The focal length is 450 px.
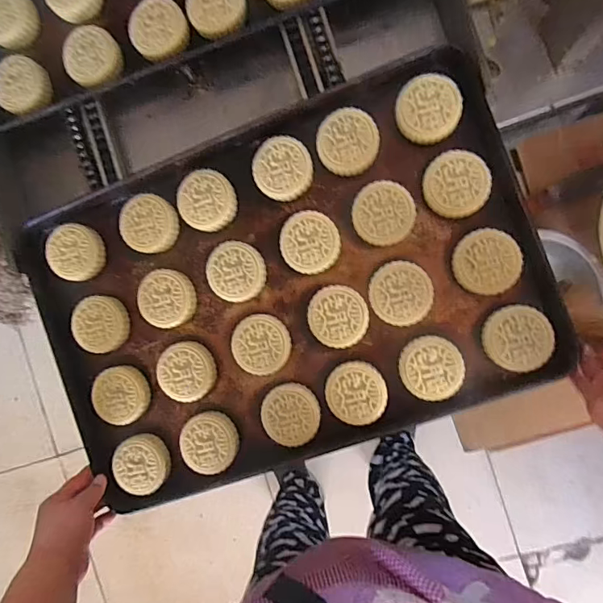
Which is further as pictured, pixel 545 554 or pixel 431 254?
pixel 545 554

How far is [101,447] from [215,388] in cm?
16.7

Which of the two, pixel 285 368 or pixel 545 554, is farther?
pixel 545 554

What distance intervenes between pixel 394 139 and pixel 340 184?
82 mm

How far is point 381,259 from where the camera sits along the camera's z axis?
544mm

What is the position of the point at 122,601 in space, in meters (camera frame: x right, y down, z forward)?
(-0.544, 0.910, 1.370)

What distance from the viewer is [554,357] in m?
0.50

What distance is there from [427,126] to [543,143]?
0.810 ft

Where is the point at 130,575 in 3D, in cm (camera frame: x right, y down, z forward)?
(-51.1, 82.3, 135.6)

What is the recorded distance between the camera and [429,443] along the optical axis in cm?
123.2

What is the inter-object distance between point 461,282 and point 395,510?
40.9cm

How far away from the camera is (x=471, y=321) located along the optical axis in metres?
0.53

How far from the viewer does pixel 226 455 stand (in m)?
0.55

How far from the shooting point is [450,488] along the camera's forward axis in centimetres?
121.7

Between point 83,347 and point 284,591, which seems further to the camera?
point 83,347

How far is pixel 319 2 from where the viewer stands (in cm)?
55.2

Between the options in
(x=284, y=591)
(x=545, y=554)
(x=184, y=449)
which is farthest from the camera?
(x=545, y=554)

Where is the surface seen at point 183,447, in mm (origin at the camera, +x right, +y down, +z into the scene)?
(-146, 179, 558)

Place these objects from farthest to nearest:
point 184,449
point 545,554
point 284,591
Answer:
point 545,554 > point 184,449 > point 284,591

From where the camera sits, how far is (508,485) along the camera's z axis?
3.951ft

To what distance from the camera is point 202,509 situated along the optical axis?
4.277 ft

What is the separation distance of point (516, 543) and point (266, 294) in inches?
42.90

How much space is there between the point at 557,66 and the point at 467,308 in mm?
303
